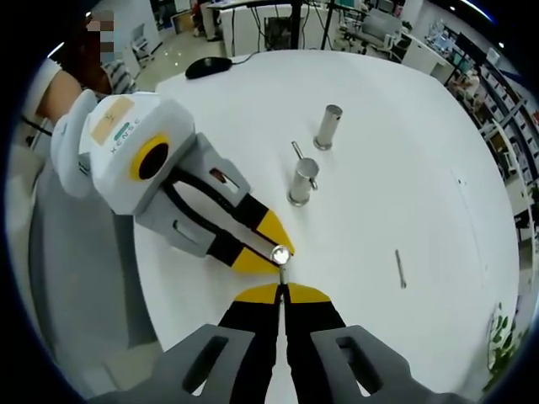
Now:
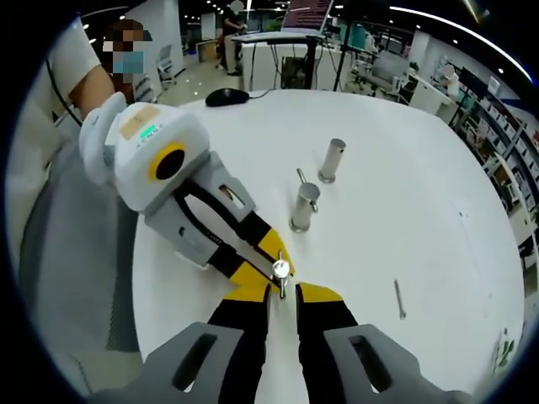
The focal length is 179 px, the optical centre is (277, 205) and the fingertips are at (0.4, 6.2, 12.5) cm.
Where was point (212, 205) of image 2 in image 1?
[205, 191]
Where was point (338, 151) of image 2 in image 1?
[334, 118]
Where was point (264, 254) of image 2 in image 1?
[263, 236]
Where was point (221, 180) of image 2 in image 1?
[211, 164]
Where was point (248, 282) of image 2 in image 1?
[250, 267]
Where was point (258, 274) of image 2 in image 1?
[258, 258]
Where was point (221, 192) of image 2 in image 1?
[213, 176]
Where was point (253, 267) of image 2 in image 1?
[253, 251]
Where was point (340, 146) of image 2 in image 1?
[337, 112]
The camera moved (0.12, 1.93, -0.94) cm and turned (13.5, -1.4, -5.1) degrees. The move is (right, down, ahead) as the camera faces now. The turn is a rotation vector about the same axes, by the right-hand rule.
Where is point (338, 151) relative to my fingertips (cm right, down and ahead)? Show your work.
Match in image 1: (334, 118)
Lens distortion: too large to triangulate
Estimated depth ≈ 20.2 cm
Right of the camera ≈ 7.4 cm
Down from the camera ≈ -6.6 cm
Offset = (right, down, depth) − fingertips = (7.4, -6.6, 20.2) − (0.4, 6.2, 12.5) = (7.0, -12.8, 7.7) cm
Between the fingers? no
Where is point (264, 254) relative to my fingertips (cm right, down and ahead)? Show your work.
Match in image 1: (263, 236)
Lens distortion: small
Corrected for the turn = (263, 236) rotated by (-13.5, 1.4, 5.1) degrees = (262, 281)
Disparity in y = 281 − 254 = 27 px
Pixels from centre = 281 − 205 = 76 px
Depth = (focal length × move down − pixels from centre × move ahead) ÷ disparity = (179 × 1.93 − 76 × (-0.94)) ÷ 27 = (345.47 − (-71.44)) ÷ 27 = 416.91 ÷ 27 = 15.4 cm
Right of the camera = (x − centre x) × depth ÷ focal length = (264 − 277) × 15.4 ÷ 179 = -1.1 cm
Down from the camera = (y − centre y) × depth ÷ focal length = (254 − 205) × 15.4 ÷ 179 = 4.2 cm
Offset = (right, down, depth) − fingertips = (-1.1, 4.2, 15.4) − (0.4, 6.2, 12.5) = (-1.5, -2.0, 2.9) cm
Between the fingers? no
